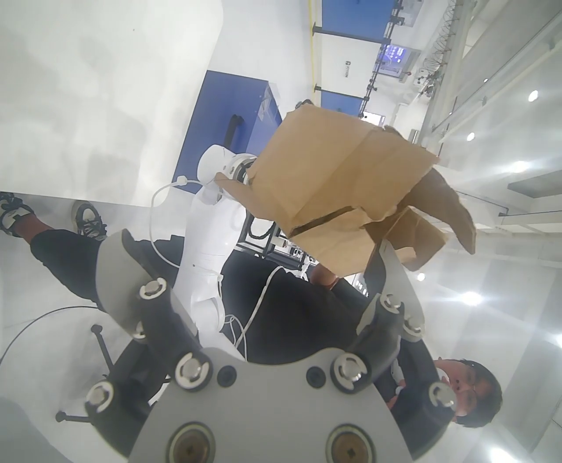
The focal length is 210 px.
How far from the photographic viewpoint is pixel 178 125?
0.565m

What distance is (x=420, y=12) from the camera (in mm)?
3337

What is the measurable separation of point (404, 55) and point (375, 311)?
6172mm

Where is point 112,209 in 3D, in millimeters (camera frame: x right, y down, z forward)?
(-923, -128, 1175)

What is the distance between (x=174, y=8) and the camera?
417mm

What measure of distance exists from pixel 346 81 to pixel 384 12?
1.541 meters

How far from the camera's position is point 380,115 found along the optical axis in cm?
562.7

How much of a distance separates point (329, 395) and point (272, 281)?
663 millimetres

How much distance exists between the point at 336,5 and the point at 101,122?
396.9cm

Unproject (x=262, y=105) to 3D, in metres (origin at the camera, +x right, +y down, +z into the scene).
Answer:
(-0.033, -0.403, 0.660)

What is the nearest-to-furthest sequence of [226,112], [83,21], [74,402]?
[83,21] < [226,112] < [74,402]

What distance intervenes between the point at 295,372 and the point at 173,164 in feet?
2.142

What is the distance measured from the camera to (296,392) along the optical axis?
2.19 inches

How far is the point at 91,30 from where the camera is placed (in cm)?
29.9

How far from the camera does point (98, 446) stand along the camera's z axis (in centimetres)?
154.0

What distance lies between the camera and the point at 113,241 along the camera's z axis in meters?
0.090

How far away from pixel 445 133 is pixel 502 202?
2.184m

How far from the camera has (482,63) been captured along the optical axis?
12.926ft

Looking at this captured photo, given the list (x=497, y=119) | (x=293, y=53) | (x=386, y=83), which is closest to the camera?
(x=293, y=53)

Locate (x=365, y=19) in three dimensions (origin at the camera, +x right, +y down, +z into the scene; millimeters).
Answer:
(1331, -3038, 2767)

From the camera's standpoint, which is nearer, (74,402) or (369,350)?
(369,350)

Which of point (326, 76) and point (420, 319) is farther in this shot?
point (326, 76)

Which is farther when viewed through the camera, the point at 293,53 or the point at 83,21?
the point at 293,53
